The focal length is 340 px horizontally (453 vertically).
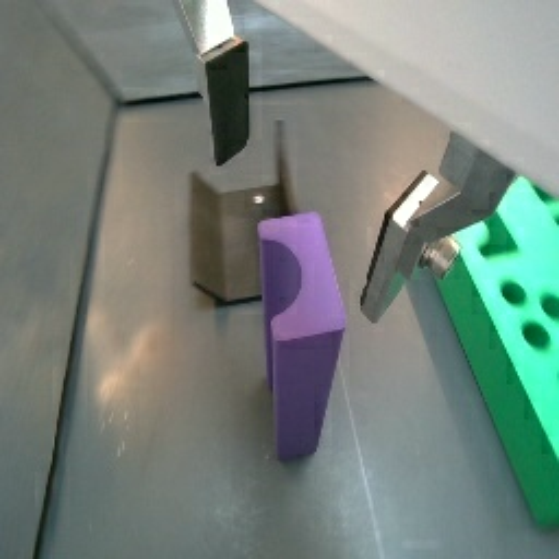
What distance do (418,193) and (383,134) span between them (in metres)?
0.408

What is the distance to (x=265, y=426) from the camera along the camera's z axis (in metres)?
0.293

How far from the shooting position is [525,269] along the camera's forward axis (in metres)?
0.302

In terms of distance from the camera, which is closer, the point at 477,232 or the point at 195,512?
the point at 195,512

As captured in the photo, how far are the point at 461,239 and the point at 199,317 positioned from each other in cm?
25.8

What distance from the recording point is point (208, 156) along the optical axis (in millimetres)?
454

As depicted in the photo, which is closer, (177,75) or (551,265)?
(551,265)

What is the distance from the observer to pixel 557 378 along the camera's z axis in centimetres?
25.5

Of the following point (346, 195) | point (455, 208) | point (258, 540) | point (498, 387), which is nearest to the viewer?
point (455, 208)

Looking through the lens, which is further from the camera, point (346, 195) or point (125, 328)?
point (346, 195)

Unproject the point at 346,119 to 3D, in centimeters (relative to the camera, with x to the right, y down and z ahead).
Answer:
(10.5, -17.5, 48.9)

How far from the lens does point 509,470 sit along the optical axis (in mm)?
273

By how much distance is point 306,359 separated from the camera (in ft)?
0.578

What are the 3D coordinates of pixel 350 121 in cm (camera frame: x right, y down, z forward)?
(11.0, -17.2, 48.6)

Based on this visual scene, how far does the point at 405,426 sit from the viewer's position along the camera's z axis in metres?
0.291

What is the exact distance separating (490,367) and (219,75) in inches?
11.05

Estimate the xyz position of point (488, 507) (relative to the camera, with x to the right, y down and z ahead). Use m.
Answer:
(0.166, 0.131, 0.262)

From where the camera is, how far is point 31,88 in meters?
0.405

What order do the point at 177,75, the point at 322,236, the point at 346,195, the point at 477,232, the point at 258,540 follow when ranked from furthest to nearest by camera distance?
the point at 177,75, the point at 346,195, the point at 477,232, the point at 258,540, the point at 322,236

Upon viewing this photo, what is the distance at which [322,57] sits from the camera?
520mm

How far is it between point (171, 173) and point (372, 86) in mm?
322

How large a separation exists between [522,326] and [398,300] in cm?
10.5

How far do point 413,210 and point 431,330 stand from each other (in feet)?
0.856
